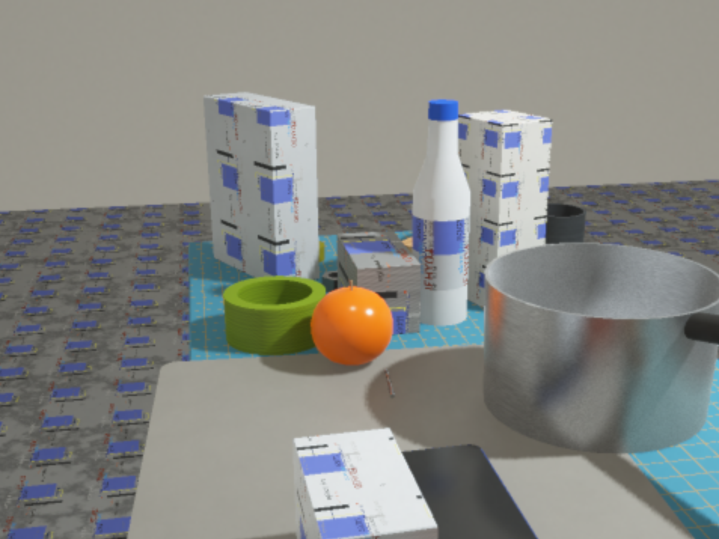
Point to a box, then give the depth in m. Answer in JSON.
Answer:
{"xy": [263, 184], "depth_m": 1.091}

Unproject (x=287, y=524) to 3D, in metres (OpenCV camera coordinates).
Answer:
(-0.050, 0.175, 0.642)

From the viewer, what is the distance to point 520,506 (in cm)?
65.8

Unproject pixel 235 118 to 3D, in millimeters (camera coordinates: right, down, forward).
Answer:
(-144, -176, 1111)

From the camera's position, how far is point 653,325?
69.2 centimetres

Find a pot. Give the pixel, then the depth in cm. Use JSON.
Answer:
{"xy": [629, 360], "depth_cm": 70.0}

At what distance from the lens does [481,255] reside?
1030 millimetres

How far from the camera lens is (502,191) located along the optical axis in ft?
3.23

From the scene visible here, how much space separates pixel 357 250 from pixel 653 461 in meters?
0.40

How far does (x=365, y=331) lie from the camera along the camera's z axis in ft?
2.82

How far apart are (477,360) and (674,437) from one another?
0.730ft

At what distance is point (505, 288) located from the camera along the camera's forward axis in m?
0.85

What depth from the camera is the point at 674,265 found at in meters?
0.84

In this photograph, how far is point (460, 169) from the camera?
3.156ft

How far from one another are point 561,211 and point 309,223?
0.999 ft
